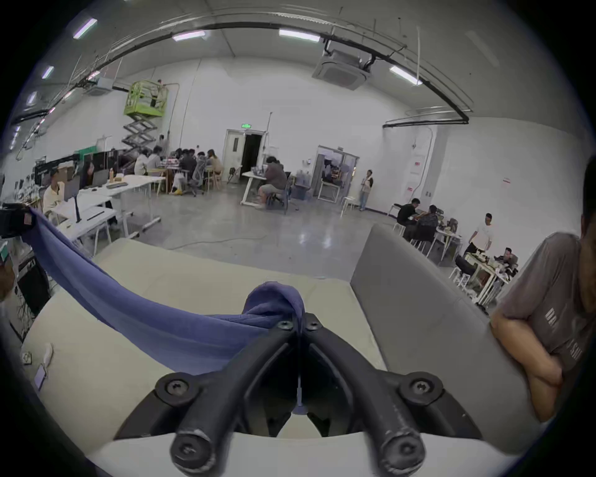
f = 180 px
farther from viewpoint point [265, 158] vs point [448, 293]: Point [265, 158].
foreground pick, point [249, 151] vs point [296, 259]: Point [296, 259].
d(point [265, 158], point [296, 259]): 4.93 m.
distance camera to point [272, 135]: 5.63 m.
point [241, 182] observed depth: 6.52 m.
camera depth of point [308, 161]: 6.17 m.
